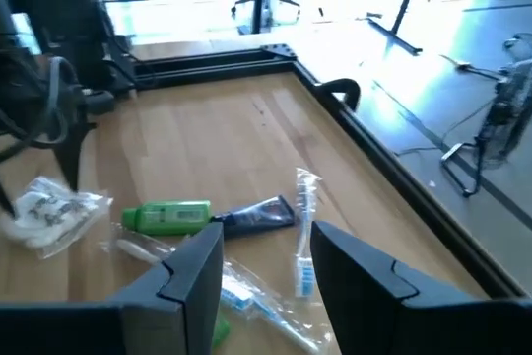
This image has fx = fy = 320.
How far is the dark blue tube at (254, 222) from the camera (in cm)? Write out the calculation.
True size ~ 3.1 cm
Endpoints: (249, 207), (258, 233)
Size in pixels = sqrt((258 - 249)**2 + (233 - 207)**2) = 28 px
Distance from the camera = focal length * true size / size in pixels = 320 * 3.1 / 28 = 35.4 cm
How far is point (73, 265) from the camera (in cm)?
32.3
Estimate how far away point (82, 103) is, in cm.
26.8
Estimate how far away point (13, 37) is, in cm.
25.5
